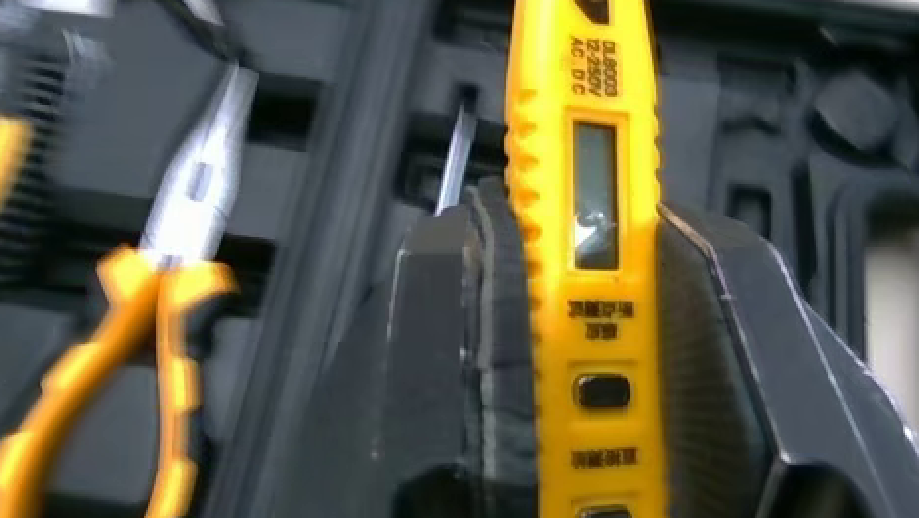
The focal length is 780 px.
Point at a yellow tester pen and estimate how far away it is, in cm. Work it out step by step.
Pixel: (582, 174)
Edge pixels: (512, 205), (656, 201)
Size in the image = sqrt((656 - 512)^2 + (205 - 201)^2) = 144 px
Real size ≈ 1.7 cm
Depth = focal length * real size / size in the image = 780 * 1.7 / 144 = 9.2 cm
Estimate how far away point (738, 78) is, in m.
0.256
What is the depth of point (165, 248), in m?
0.205
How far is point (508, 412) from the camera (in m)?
0.061
